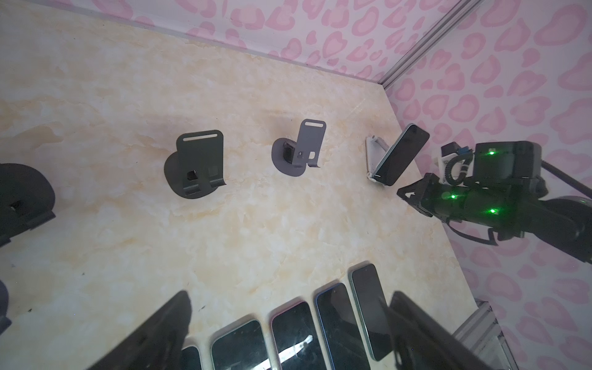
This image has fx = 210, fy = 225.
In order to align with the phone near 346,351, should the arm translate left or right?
My answer: right.
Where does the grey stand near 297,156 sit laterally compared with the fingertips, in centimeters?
Close to 2.1 cm right.
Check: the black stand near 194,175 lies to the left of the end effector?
yes
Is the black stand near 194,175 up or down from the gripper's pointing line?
Move down.
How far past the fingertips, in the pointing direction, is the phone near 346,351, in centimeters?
Around 13.2 cm forward.
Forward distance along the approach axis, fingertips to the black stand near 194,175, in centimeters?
Looks like 20.0 cm.
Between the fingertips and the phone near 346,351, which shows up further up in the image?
In the image, the fingertips appear further up.
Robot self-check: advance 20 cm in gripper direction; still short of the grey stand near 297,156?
yes
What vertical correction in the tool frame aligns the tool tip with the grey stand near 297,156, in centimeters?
It's 3.9 cm down in the gripper's frame.
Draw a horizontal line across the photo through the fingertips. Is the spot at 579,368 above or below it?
In the photo, the spot at 579,368 is below the fingertips.
